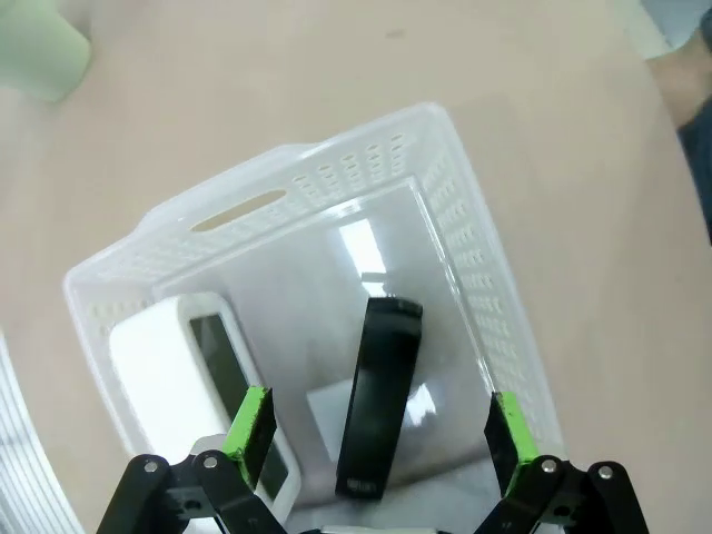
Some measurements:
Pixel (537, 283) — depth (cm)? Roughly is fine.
22
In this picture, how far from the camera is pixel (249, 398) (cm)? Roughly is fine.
13
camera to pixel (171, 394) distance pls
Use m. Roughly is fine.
0.18
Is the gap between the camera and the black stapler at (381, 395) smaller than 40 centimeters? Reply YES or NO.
YES
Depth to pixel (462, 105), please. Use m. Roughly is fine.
0.22
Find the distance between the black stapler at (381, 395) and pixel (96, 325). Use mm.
158
